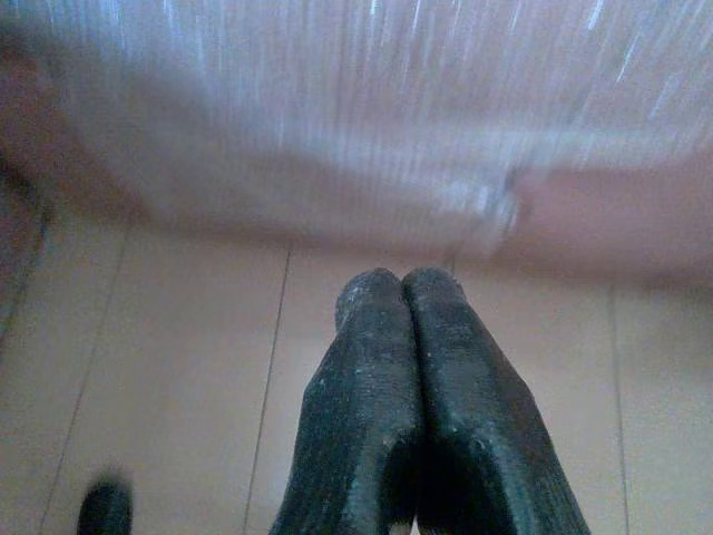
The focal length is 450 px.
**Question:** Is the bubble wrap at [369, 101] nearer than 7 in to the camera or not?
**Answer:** Nope.

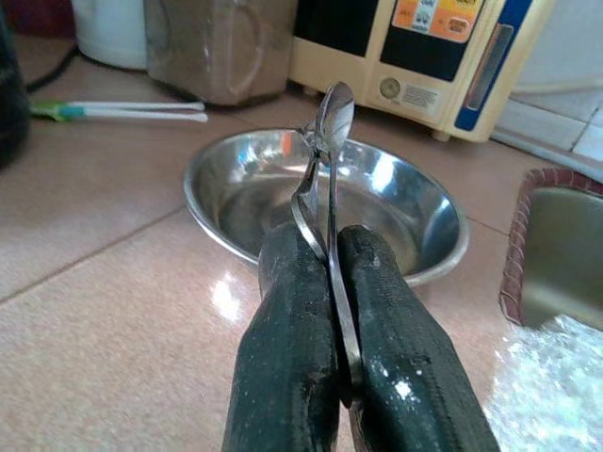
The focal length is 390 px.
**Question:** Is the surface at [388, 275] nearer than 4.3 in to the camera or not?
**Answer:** Yep.

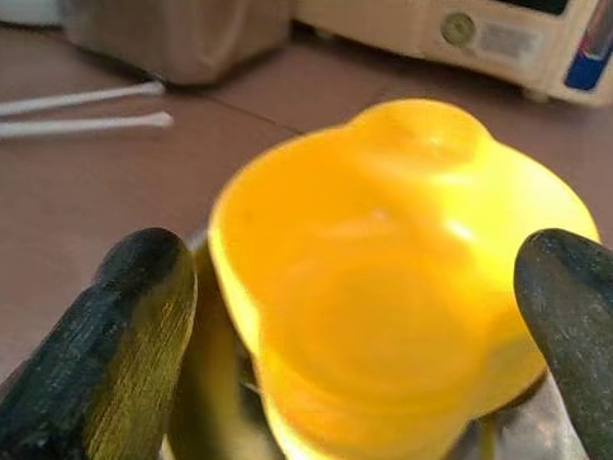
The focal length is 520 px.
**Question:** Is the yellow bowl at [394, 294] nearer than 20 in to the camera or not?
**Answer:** Yep.

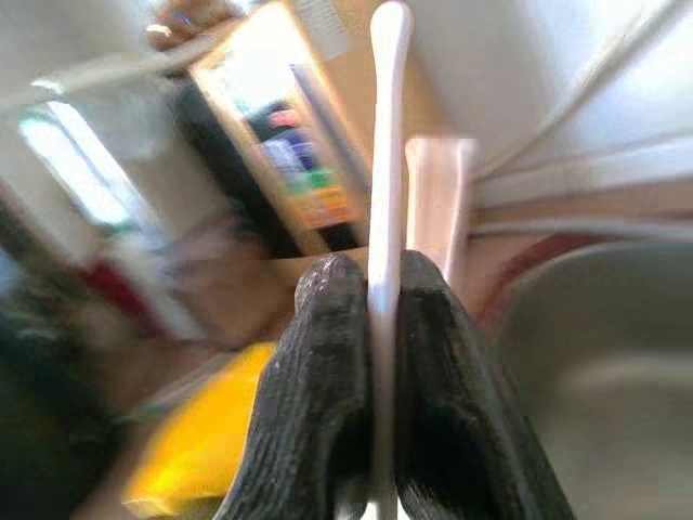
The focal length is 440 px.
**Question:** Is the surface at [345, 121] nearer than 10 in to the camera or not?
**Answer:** Nope.

